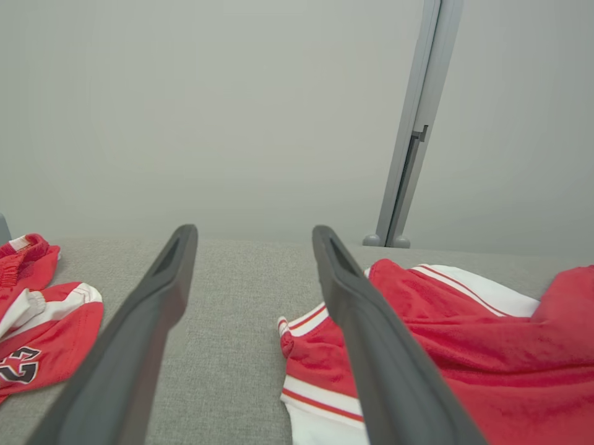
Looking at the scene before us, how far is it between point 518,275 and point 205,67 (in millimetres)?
615

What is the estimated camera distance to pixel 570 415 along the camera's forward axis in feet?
0.718

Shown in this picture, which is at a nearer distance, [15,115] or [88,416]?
[88,416]

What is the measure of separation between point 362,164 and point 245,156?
25.6 centimetres

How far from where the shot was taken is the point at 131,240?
41.9cm

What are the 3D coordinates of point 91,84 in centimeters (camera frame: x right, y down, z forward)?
(-42.2, -28.5, 57.1)

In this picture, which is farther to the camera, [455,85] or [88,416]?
[455,85]

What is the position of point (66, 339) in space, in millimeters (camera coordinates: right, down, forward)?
(-189, 97, 229)

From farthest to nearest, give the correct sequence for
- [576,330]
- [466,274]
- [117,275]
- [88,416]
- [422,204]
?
[422,204]
[466,274]
[117,275]
[576,330]
[88,416]

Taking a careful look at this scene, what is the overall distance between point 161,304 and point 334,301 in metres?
0.045

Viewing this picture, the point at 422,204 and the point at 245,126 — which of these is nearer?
the point at 245,126

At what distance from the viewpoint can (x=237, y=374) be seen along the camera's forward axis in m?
0.229

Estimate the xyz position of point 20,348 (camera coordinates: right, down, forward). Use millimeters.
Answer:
(-209, 96, 204)

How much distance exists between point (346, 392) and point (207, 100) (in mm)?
576

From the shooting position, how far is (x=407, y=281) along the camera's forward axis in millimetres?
324

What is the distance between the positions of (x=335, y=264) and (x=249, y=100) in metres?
0.590

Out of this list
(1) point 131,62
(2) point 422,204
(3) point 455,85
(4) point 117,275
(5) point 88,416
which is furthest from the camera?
(2) point 422,204

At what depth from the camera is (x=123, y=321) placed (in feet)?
0.209

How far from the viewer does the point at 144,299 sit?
0.229ft

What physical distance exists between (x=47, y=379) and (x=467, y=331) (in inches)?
12.47

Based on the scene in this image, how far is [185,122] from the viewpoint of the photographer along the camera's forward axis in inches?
24.28

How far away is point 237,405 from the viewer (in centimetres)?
20.8

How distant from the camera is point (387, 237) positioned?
2.539 ft
